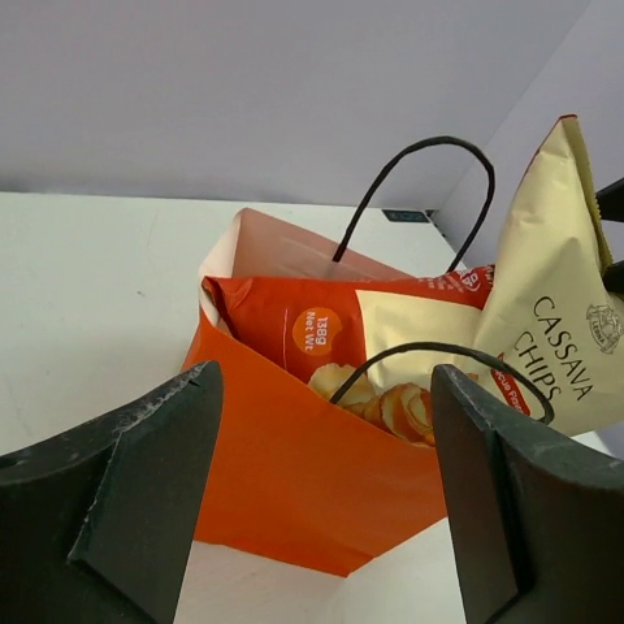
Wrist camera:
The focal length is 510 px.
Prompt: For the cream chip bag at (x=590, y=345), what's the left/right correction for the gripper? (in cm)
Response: right 13.4 cm

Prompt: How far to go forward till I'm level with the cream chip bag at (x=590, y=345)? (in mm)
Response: 75 mm

